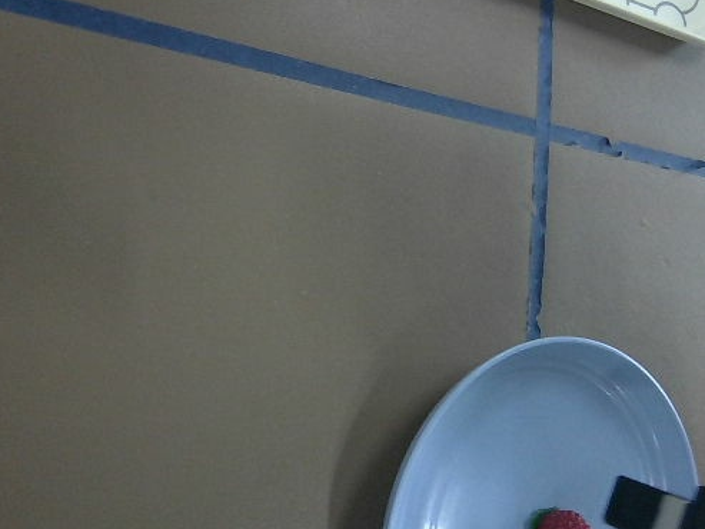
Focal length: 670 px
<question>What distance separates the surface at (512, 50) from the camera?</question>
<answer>around 0.353 m</answer>
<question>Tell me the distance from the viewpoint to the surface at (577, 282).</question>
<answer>around 0.367 m</answer>
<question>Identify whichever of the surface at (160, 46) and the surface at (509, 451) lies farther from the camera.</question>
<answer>the surface at (509, 451)</answer>
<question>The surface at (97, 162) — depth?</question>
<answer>around 0.265 m</answer>
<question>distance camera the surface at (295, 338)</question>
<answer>around 0.296 m</answer>
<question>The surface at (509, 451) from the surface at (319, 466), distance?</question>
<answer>around 0.101 m</answer>
